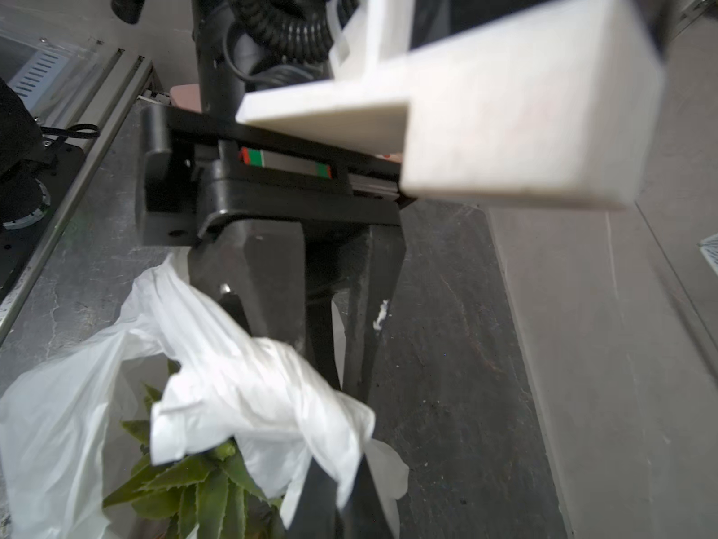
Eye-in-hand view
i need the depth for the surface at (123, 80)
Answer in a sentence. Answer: The z-distance from the camera to the surface at (123, 80) is 458 mm.
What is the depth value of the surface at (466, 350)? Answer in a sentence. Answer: From where the picture was taken, the surface at (466, 350) is about 503 mm away.
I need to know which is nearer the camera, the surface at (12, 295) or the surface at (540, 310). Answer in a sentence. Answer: In the depth comparison of the surface at (12, 295) and the surface at (540, 310), the closer one is the surface at (12, 295).
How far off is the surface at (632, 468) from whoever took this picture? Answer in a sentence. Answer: In camera coordinates, the surface at (632, 468) has a depth of 406 mm.
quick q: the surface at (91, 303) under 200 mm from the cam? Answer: No.
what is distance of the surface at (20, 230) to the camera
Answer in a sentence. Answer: Along the camera's viewing axis, the surface at (20, 230) is 315 mm out.
